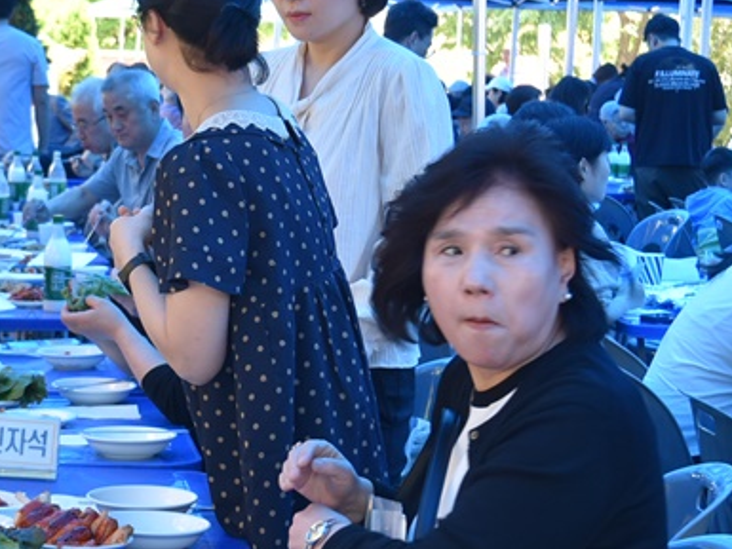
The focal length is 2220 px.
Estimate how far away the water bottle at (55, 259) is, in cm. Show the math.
Endpoints: (54, 225), (60, 302)
Physical span ≈ 20.0 cm
Span in the image = √((60 − 54)² + (302 − 225)²) = 77 px
Distance from the camera = focal length × physical span / span in the image = 2220 × 20.0 / 77 = 576.6 cm
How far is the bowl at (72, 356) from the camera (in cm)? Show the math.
Endpoints: (42, 358), (103, 353)
Physical span ≈ 12.8 cm
Span in the image = √((103 − 42)² + (358 − 353)²) = 61 px
Distance from the camera = focal length × physical span / span in the image = 2220 × 12.8 / 61 = 465.8 cm
